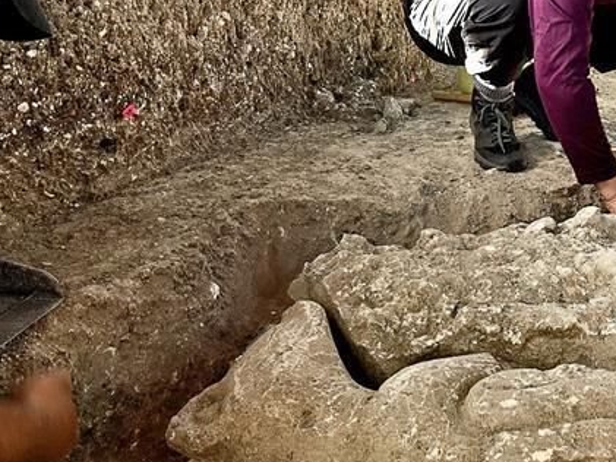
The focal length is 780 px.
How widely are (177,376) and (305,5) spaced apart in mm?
1830

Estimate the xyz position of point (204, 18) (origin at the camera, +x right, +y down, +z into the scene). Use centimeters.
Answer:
(-32, -68, 251)

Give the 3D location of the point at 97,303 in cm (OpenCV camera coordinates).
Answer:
(-39, 14, 157)

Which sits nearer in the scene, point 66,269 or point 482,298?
point 482,298

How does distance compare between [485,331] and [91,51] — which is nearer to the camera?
[485,331]

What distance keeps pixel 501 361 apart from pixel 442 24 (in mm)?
1191

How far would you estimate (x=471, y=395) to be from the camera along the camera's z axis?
1.15 meters

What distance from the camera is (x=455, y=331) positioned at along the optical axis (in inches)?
54.4

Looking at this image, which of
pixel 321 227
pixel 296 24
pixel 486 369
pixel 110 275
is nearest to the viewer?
pixel 486 369

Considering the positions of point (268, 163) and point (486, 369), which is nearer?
point (486, 369)

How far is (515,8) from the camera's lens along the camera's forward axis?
2.00 meters

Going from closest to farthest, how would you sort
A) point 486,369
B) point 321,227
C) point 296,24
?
point 486,369 → point 321,227 → point 296,24

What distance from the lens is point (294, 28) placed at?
116 inches

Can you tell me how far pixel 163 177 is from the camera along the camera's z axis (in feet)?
7.36

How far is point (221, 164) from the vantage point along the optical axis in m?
2.36

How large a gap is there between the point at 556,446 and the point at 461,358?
25 centimetres

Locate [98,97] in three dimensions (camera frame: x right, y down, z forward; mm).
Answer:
(-543, -357, 2139)

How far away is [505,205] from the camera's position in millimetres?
2087

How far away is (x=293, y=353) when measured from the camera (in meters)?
1.34

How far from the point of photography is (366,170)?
2.33m

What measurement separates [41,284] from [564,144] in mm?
1141

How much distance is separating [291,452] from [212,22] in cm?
169

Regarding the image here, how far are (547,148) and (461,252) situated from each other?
93 centimetres
